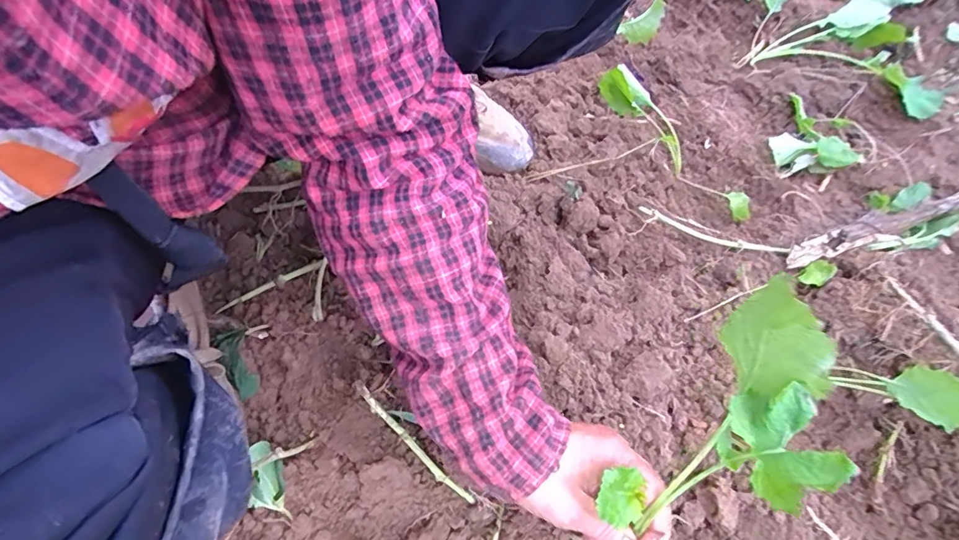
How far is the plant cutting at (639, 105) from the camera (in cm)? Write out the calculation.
Edges: (604, 73), (682, 168)
Physical span ~ 14.7 cm
Span in the image = sqrt((682 - 604)**2 + (168 - 73)**2) = 123 px
Focal length ~ 500 px
Distance = focal length * physical span / span in the image = 500 * 14.7 / 123 = 59.8 cm
